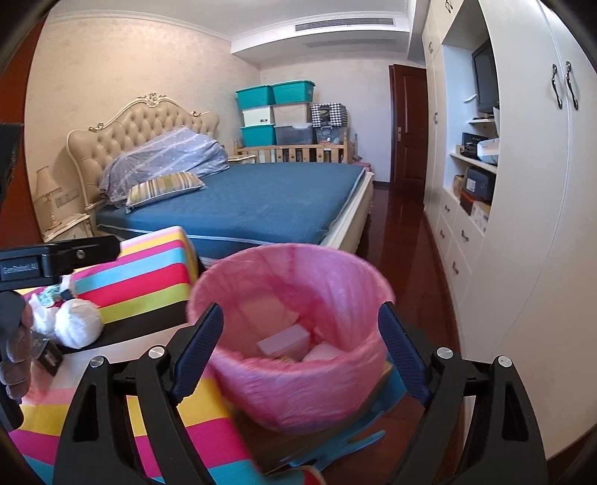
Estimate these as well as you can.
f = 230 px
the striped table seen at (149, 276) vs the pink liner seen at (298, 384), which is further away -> Farther: the striped table
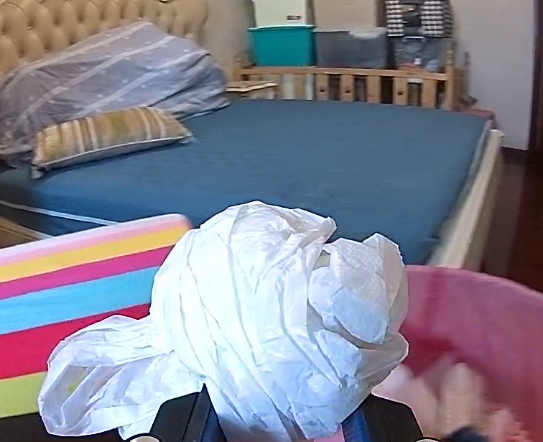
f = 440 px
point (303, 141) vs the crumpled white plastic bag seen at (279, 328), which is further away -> Farther: point (303, 141)
